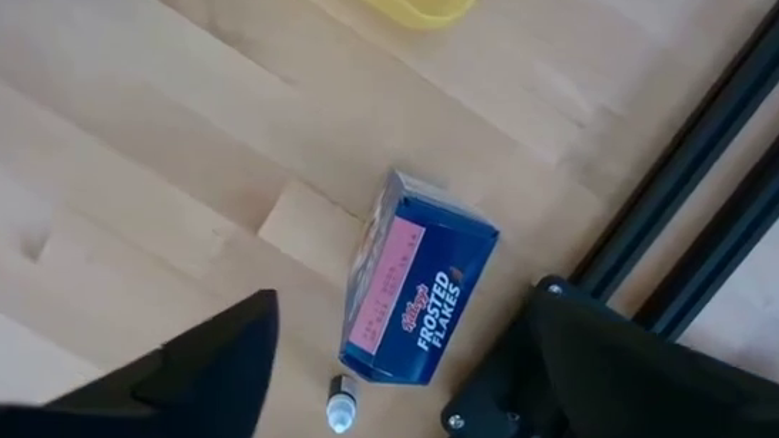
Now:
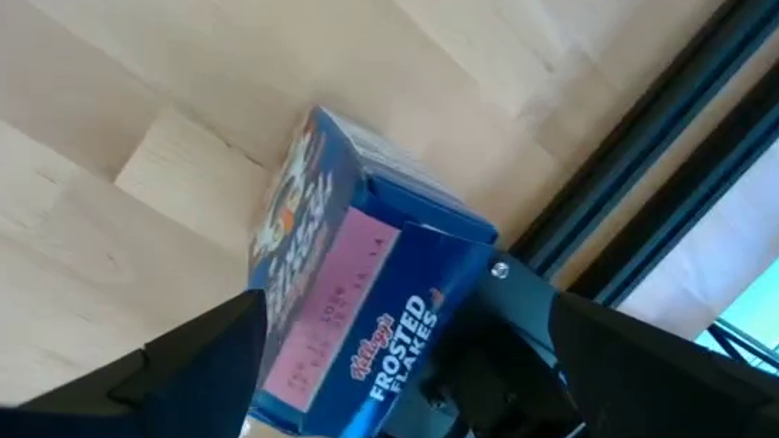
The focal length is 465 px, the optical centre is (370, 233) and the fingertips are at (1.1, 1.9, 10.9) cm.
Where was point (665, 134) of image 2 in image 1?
[696, 168]
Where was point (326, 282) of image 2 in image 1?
[383, 266]
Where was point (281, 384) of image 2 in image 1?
[359, 336]
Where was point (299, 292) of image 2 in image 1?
[369, 276]
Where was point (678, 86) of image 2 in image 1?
[701, 127]
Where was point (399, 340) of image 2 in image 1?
[433, 304]
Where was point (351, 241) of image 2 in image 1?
[396, 237]
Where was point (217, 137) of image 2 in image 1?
[325, 198]
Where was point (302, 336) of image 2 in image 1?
[370, 303]
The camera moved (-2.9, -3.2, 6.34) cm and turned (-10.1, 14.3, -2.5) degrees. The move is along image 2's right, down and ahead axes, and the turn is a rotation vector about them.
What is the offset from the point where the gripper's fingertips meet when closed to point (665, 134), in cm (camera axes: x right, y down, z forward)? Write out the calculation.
In image 1: (696, 168)
Lens distortion: small
Without the rotation = (696, 168) rotated by (10.1, -14.3, 2.5) degrees = (558, 106)
Shift in x = 558 - 665 = -107 px
Pixels from centre = 558 - 370 = 188 px
Depth = (focal length * move right - pixels from centre * move ahead) / shift = (465 * (-2.9) - 188 * 6.34) / (-107) = (-1348.5 - 1191.92) / (-107) = -2540.42 / (-107) = 23.7 cm
Right of the camera: about 15.2 cm
Down from the camera: about -5.1 cm
Offset = (right, down, depth) - fingertips = (15.2, -5.1, 23.7) - (1.1, 1.9, 10.9) = (14.1, -7.0, 12.8) cm
If I closed now, would that point be between the fingertips? no
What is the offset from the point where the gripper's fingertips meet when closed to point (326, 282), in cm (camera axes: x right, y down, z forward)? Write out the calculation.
In image 1: (383, 266)
Lens distortion: small
Without the rotation = (383, 266) rotated by (10.1, -14.3, 2.5) degrees = (265, 181)
Shift in y = 181 - 282 = -101 px
Pixels from centre = 181 - 233 = -52 px
Depth = (focal length * move down - pixels from centre * move ahead) / shift = (465 * (-3.2) - (-52) * 6.34) / (-101) = (-1488 - (-329.68)) / (-101) = -1158.32 / (-101) = 11.5 cm
Right of the camera = (x - centre x) * depth / focal length = (326 - 370) * 11.5 / 465 = -1.1 cm
Down from the camera = (y - centre y) * depth / focal length = (282 - 233) * 11.5 / 465 = 1.2 cm
Offset = (right, down, depth) - fingertips = (-1.1, 1.2, 11.5) - (1.1, 1.9, 10.9) = (-2.2, -0.7, 0.6) cm
If I closed now, would that point be between the fingertips? maybe
